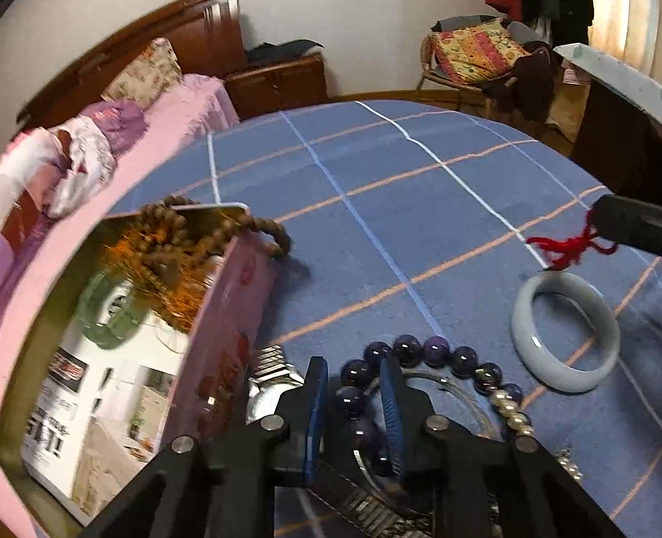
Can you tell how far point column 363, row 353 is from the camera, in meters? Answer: Roughly 0.140m.
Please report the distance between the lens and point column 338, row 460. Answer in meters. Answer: Roughly 0.108m.
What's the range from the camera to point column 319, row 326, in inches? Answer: Roughly 6.1in.
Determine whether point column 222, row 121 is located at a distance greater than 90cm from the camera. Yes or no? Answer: Yes.
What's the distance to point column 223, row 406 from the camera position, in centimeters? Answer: Roughly 11.6cm.
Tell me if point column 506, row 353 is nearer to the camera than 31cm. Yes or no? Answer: Yes.
